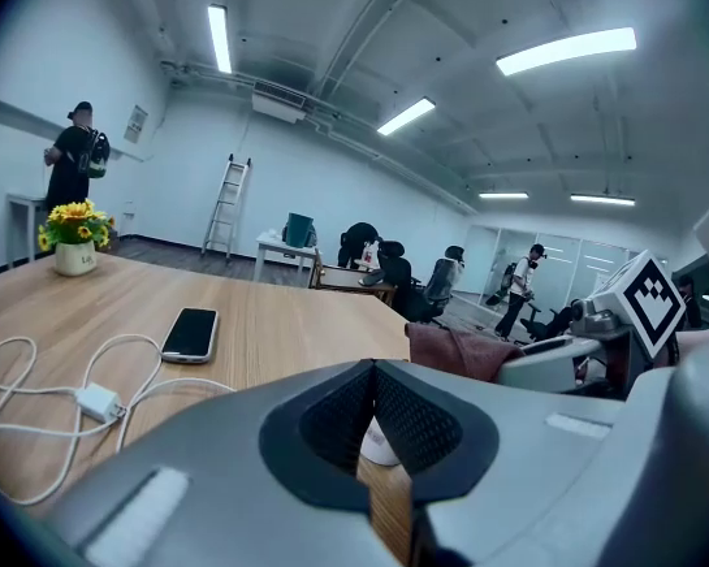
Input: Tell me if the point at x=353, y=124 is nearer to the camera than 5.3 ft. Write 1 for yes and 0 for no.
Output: 0
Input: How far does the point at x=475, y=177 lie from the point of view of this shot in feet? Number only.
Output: 14.0
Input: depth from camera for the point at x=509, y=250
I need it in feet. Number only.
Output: 14.2
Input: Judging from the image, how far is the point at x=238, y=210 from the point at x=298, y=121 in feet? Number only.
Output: 7.0
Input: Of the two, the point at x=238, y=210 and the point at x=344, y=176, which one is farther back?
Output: point at x=344, y=176
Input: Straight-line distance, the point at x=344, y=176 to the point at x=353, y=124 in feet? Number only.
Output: 3.6
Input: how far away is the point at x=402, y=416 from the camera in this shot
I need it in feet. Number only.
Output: 0.3
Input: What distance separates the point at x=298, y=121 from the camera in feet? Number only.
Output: 10.3
